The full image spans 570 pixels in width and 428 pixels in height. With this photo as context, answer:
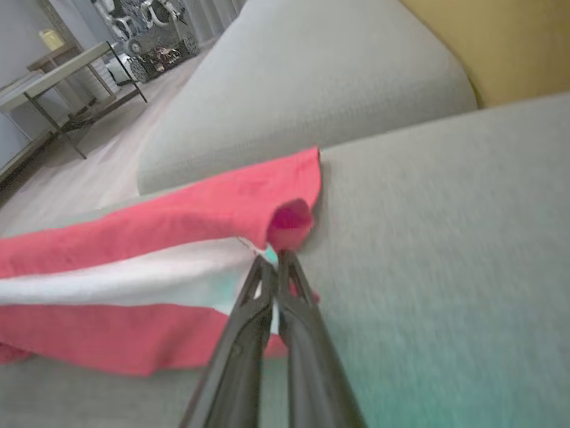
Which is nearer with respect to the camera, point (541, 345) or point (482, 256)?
point (541, 345)

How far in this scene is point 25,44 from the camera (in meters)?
2.442

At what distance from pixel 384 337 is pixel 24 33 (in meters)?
3.646

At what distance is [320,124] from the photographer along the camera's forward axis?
16.28 inches

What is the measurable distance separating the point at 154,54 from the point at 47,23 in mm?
1020

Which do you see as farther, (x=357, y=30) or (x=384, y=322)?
(x=357, y=30)

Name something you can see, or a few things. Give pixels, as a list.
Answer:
- garment [129, 238]

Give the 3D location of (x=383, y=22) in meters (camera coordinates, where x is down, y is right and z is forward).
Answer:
(-0.341, 0.176, 0.548)

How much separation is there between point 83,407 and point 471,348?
20.5cm

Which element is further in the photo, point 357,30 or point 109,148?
point 109,148

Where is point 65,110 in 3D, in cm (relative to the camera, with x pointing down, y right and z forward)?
(-88.0, -187.0, 243.4)

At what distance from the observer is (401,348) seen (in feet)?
0.410

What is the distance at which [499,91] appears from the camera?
1.254 ft

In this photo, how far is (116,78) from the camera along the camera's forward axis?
3119 mm

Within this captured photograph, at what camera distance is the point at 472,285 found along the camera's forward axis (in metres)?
0.136

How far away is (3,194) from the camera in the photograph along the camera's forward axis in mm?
1976

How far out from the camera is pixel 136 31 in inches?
116.89

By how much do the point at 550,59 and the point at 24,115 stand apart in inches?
111.19
